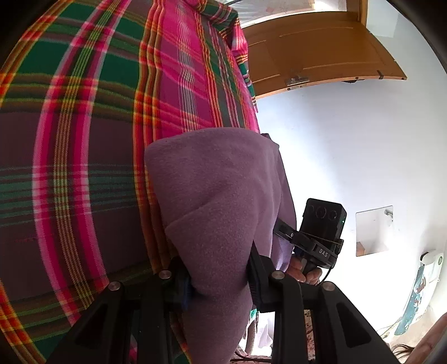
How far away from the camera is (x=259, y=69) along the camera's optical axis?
1090 mm

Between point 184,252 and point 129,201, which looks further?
point 129,201

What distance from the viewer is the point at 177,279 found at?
0.08 meters

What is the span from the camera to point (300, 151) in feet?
4.20

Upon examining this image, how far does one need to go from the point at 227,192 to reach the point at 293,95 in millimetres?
1561

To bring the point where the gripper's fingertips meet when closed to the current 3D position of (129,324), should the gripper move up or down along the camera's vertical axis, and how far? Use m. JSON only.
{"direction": "down", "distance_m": 0.028}

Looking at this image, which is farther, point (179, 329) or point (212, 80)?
point (212, 80)

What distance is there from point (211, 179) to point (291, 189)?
139.5cm

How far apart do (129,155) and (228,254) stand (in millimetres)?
104

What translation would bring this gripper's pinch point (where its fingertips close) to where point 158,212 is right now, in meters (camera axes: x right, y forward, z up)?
(-0.054, 0.009, 0.021)

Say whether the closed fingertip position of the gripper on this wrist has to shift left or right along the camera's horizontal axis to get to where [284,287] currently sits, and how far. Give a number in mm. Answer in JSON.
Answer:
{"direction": "right", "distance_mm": 30}

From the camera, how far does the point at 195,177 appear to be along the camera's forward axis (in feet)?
0.34

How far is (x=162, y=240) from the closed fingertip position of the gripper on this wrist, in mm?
51

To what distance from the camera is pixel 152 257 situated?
12.6 centimetres

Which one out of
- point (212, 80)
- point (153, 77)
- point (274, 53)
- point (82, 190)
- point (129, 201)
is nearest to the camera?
point (82, 190)

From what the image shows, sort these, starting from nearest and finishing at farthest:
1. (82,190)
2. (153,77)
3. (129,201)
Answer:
(82,190) < (129,201) < (153,77)

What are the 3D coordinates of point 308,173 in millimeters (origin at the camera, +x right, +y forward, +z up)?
(719, 1272, 184)

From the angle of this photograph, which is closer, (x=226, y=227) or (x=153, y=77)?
(x=226, y=227)

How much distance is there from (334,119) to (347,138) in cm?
18.7

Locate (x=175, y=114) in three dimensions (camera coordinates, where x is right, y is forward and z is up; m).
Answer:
(-0.051, 0.171, 0.092)

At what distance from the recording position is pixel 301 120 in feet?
4.04

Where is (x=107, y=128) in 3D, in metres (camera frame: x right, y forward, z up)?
(-0.086, 0.101, 0.052)

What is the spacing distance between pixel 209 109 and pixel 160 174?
0.605 ft

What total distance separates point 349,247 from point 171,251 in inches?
61.34

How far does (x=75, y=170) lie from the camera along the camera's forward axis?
8.0cm

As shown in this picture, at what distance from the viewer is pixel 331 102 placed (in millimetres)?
1061

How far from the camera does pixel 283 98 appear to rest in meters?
1.28
